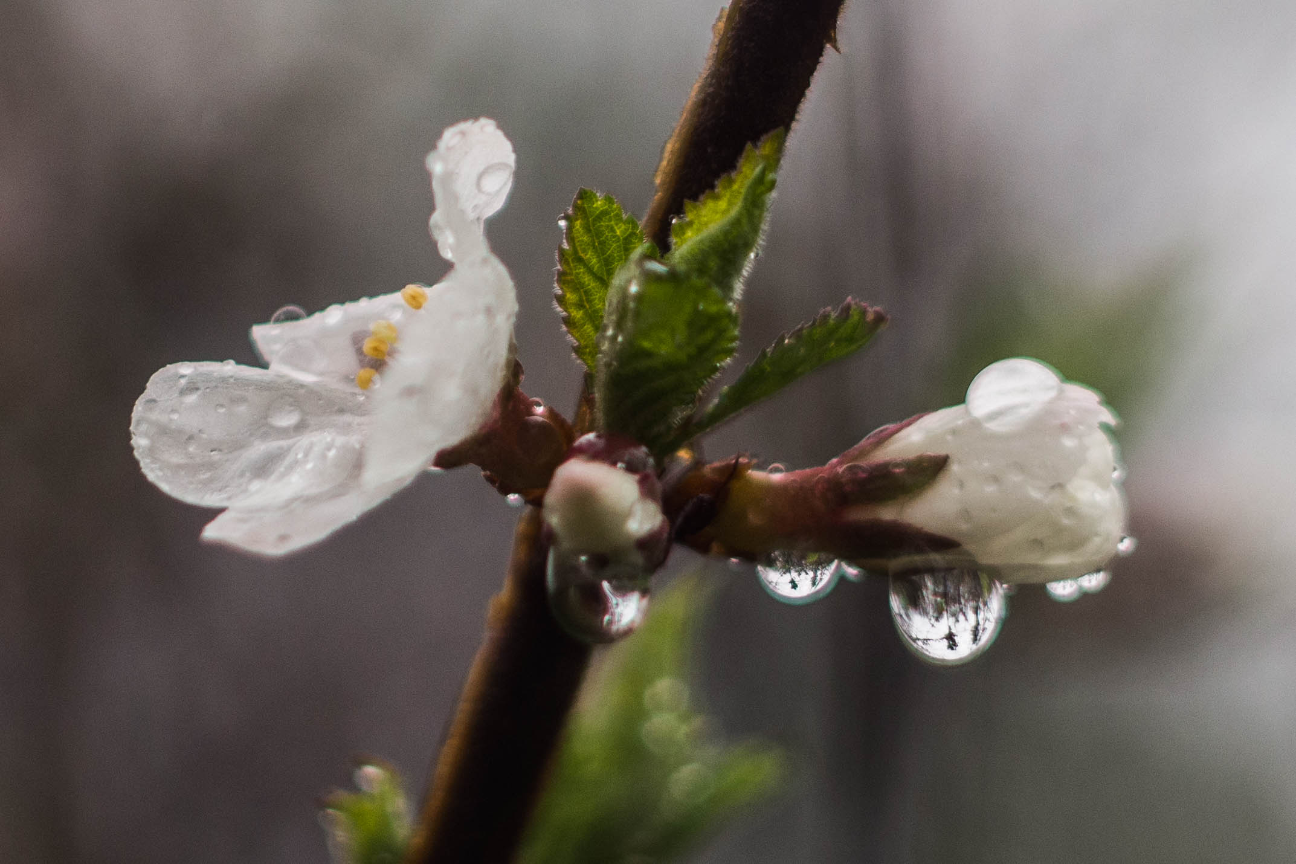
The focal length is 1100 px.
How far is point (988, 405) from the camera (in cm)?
4.6
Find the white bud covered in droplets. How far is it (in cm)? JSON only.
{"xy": [1017, 474], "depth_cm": 4.5}
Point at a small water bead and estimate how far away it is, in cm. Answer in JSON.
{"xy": [948, 614], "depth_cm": 4.7}
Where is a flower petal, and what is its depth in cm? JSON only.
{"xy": [450, 319], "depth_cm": 3.9}
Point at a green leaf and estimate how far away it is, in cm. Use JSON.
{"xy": [793, 361], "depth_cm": 4.3}
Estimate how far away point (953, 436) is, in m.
0.046
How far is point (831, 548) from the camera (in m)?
0.046
